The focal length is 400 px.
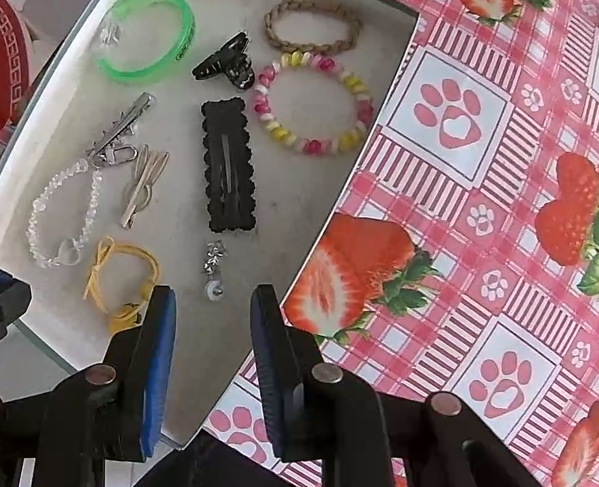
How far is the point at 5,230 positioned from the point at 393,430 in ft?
0.979

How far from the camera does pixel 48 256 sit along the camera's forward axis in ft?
0.794

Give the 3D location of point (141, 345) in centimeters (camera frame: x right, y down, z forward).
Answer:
(-3.8, 2.6, 9.1)

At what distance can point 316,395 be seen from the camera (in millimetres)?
84

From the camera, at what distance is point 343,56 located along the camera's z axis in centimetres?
23.2

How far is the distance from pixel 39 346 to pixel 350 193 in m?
0.219

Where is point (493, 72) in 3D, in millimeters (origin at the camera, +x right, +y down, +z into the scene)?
(137, -107, 230)

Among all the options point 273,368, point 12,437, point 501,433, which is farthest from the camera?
point 501,433

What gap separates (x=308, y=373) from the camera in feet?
0.292

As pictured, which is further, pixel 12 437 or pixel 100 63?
pixel 100 63

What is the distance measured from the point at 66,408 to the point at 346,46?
0.239 meters

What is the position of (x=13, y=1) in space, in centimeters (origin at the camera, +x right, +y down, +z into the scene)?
(-82.5, -72.5, 80.5)

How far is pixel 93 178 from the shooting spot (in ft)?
0.778

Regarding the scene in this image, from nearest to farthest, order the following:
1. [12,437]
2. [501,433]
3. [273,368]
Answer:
1. [12,437]
2. [273,368]
3. [501,433]

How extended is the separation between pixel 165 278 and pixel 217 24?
17.2 cm

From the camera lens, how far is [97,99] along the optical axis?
24.3 cm

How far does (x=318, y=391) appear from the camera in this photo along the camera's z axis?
0.083 meters

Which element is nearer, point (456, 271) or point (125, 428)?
point (125, 428)

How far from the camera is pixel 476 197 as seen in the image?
0.232m

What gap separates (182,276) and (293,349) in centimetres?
15.6

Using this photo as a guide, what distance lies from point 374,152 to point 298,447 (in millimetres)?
192

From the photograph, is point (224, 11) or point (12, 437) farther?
point (224, 11)

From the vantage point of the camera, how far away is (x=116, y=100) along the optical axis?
241 millimetres
